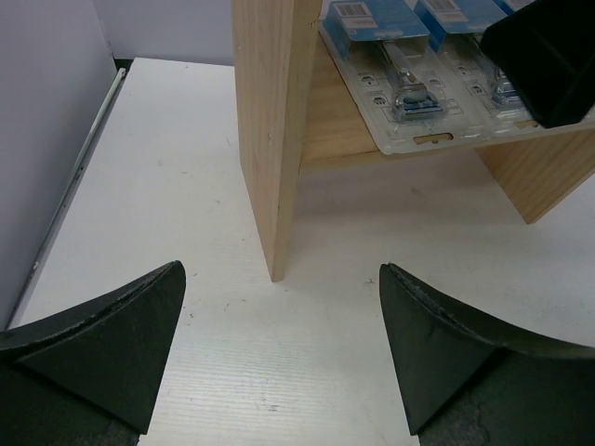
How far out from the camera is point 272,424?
1.202ft

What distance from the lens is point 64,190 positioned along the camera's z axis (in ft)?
1.74

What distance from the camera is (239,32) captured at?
13.06 inches

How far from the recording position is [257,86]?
0.29m

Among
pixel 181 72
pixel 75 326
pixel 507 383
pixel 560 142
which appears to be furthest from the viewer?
pixel 181 72

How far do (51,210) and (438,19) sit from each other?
537mm

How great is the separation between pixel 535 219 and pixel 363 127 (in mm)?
371

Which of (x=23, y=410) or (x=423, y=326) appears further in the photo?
(x=423, y=326)

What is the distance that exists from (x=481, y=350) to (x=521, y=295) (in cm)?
47.6

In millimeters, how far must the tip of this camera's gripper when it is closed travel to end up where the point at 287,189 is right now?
148

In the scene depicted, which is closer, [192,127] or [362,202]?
[362,202]

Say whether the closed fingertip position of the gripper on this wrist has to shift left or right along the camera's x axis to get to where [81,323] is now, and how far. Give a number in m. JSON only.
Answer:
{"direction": "left", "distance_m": 0.044}

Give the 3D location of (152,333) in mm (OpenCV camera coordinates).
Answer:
(-45, 34, 116)

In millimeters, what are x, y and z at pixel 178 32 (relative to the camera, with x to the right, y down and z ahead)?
(-199, -330, 613)

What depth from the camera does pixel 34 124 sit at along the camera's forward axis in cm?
46.5

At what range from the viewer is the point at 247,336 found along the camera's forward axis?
0.41m

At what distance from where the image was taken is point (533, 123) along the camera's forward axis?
12.45 inches

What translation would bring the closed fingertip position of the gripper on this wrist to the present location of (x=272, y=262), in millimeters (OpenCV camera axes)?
(-20, 21, 252)

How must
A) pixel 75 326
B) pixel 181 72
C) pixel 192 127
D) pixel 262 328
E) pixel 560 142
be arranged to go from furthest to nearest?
pixel 181 72, pixel 192 127, pixel 560 142, pixel 262 328, pixel 75 326

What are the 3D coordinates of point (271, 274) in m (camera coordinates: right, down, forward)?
(-0.028, 0.055, 0.430)

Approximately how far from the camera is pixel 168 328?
131 mm

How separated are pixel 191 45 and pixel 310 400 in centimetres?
59.3

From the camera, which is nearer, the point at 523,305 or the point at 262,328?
the point at 262,328

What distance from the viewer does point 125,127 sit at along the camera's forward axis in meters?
0.56

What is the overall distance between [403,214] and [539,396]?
48.2 cm

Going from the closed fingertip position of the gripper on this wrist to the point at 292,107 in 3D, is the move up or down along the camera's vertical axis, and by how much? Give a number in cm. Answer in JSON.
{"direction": "up", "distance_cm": 9.0}

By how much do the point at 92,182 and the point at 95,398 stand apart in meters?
0.49
